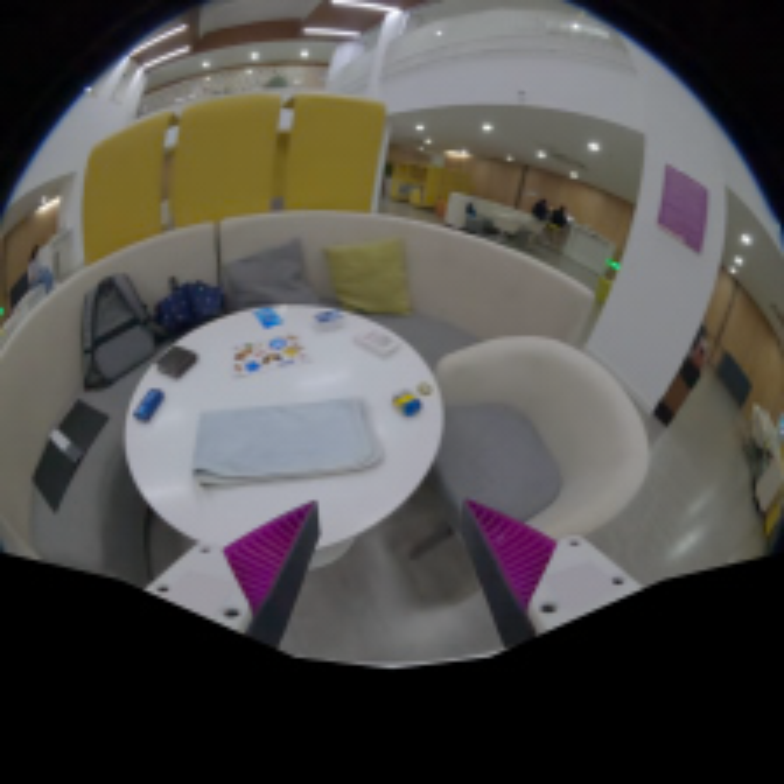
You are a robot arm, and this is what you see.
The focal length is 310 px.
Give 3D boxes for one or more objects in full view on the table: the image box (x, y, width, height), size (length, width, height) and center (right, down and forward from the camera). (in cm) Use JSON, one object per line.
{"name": "light blue folded towel", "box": [192, 399, 190, 84], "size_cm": [37.4, 18.5, 2.4], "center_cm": [-22.4, 9.5, 58.3]}
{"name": "blue and yellow object", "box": [392, 392, 32, 24], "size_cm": [6.2, 3.9, 3.1], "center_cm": [3.4, 3.2, 70.4]}

